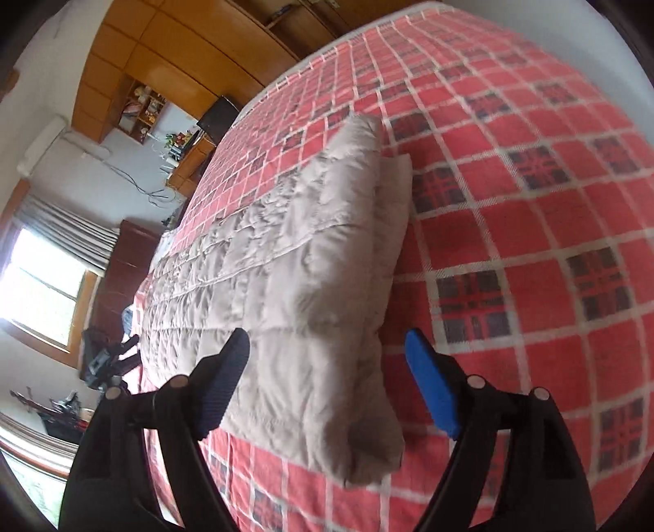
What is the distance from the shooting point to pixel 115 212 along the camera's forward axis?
2.050 meters

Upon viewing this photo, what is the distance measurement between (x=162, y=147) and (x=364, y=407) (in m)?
3.718

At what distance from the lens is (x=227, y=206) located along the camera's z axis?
0.450 m

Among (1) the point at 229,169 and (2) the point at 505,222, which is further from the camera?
(1) the point at 229,169

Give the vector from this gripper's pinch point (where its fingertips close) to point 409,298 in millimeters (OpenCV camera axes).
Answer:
(54, -17, 33)

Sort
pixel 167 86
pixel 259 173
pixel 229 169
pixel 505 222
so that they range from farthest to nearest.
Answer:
pixel 167 86 > pixel 229 169 > pixel 259 173 > pixel 505 222

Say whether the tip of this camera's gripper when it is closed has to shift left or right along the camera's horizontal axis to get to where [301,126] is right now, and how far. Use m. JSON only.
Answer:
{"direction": "left", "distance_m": 0.049}

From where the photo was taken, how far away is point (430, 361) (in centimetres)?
8.7

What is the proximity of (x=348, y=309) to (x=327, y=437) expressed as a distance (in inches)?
2.73

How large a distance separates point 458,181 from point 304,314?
154 mm

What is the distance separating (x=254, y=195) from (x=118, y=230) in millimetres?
2740

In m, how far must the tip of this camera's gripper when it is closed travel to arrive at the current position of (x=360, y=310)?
0.023

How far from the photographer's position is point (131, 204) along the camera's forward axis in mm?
2224

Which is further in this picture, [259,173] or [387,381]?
[259,173]

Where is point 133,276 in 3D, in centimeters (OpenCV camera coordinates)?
(-209.0, 7.5, 208.9)

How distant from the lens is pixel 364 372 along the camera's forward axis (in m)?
0.138

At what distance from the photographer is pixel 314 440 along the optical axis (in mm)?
109

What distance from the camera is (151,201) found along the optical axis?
2.459 metres

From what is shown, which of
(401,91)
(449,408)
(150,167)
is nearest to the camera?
(449,408)

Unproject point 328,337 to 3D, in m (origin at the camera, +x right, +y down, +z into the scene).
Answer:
(0.000, 0.035, 0.126)

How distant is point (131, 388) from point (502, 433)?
92.5cm

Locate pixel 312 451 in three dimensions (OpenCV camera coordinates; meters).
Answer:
(-0.008, 0.097, 0.108)

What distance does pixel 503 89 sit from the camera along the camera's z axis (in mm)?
168

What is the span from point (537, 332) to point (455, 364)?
0.073 m

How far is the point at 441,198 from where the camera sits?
0.578ft

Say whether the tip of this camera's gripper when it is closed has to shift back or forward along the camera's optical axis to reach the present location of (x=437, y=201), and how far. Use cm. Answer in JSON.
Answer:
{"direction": "forward", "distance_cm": 4.8}
